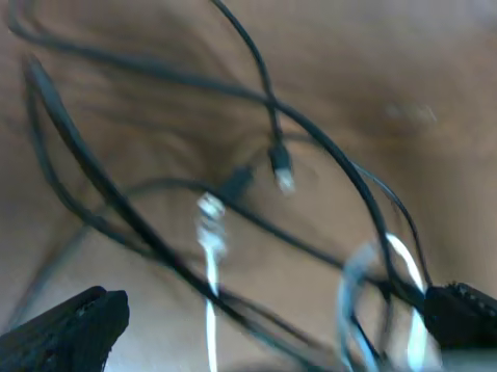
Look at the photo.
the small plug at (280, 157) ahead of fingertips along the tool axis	181 mm
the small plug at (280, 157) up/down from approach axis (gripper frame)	24 mm down
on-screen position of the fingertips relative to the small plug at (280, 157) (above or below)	below
